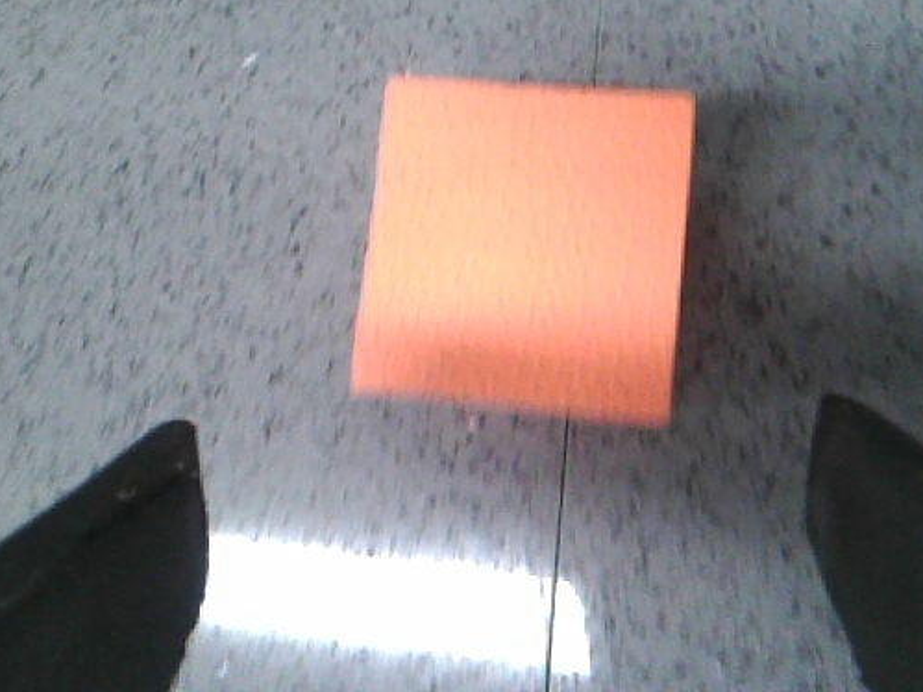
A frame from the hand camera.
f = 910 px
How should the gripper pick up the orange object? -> Centre the fingers on two opposite sides, then close them gently until the grip is firm.
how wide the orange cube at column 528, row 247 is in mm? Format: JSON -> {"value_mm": 61}
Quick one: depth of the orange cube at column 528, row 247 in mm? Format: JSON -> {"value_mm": 172}
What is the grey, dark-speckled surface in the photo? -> A speckled tile floor
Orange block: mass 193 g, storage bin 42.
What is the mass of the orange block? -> The orange block has a mass of 193 g.
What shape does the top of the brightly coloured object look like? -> It looks roughly square.
